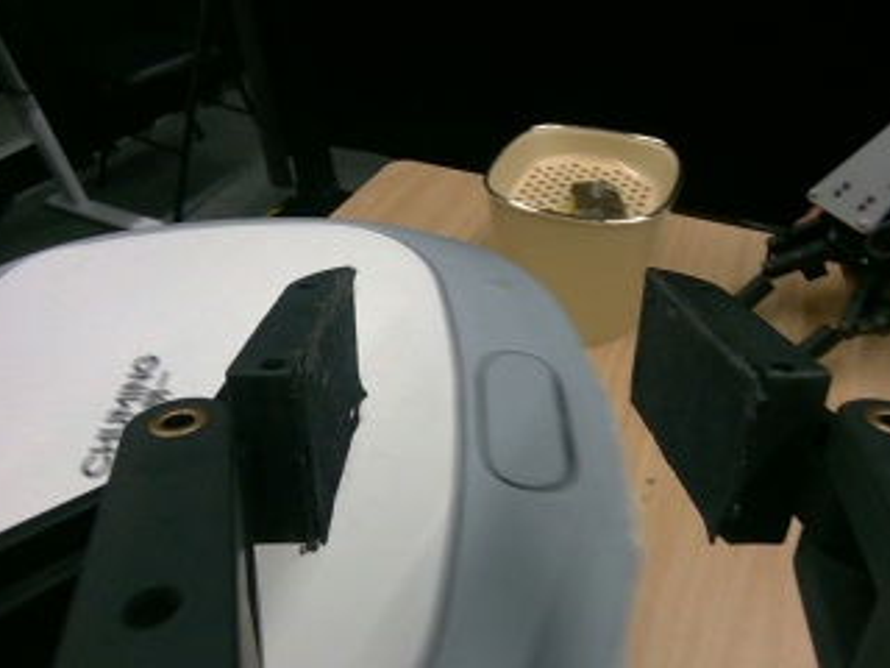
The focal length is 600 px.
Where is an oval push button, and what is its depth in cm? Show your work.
Location: (529, 418)
Edges: (482, 420), (565, 420)
Size in the image = 565 - 482 = 83 px
Physical size ~ 2.0 cm
Distance from the camera = focal length * physical size / size in the image = 600 * 2.0 / 83 = 14.5 cm
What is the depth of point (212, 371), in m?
0.151
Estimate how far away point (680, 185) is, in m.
0.446
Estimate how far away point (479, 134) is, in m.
1.325
